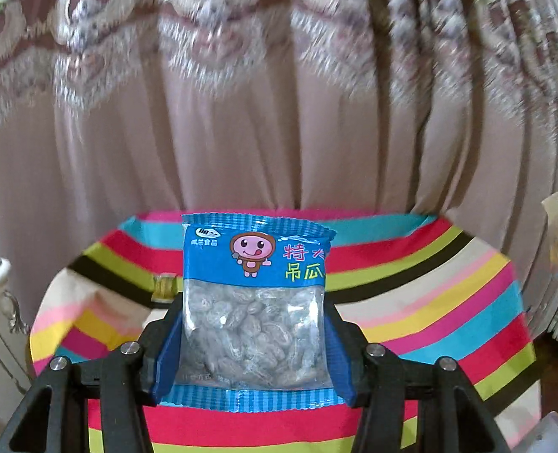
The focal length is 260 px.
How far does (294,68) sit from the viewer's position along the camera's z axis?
469 mm

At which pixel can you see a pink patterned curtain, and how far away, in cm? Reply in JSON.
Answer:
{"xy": [257, 108], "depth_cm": 48.4}

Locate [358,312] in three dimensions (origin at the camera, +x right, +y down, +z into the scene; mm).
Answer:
(163, 171, 485)

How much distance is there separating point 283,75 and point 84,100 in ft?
1.387

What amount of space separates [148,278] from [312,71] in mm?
561

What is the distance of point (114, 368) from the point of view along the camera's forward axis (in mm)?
57

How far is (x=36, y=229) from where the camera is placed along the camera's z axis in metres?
0.408

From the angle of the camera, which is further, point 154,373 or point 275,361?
point 275,361

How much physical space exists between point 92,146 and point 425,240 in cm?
81.1

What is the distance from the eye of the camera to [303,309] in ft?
0.344

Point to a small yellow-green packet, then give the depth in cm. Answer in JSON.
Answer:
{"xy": [165, 285], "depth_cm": 50.8}

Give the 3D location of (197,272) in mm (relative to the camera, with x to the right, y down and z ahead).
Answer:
(-36, 21, 109)

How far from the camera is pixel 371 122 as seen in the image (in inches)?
19.62

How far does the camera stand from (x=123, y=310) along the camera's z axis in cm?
40.6

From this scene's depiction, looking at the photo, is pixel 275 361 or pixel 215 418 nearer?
pixel 275 361

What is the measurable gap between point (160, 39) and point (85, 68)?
6.95 inches

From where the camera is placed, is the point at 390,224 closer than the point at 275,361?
No

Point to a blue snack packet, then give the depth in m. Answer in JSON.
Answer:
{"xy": [254, 306], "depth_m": 0.104}

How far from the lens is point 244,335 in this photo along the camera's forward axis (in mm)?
96

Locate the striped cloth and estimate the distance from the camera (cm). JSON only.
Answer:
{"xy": [446, 310], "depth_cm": 42.6}

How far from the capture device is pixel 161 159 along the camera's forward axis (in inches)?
20.64
